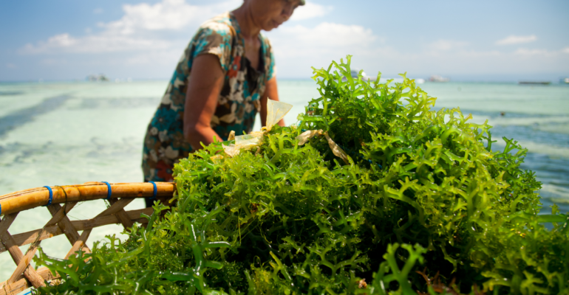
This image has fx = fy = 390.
**Work out how much farther the floral patterned dress located at 227,101 lies from the camera than the point at 516,181 does.**
31.6 inches.

**is the point at 274,223 behind the short sleeve located at 214,42 depth-wise
Write 1 for yes and 0 for no.**
0

**Would you say the point at 162,136 or the point at 394,90 is farther from the camera?**
The point at 162,136.

**Quick check: how far is the floral patterned dress located at 227,101 from the short sleeve located at 214,42?**
11.6 inches.

**Give me the direct distance from the point at 162,136 to the point at 274,223.**
40.8 inches.

**Straight-line distance, the point at 516,181 to the point at 394,90?**
13.1 inches.

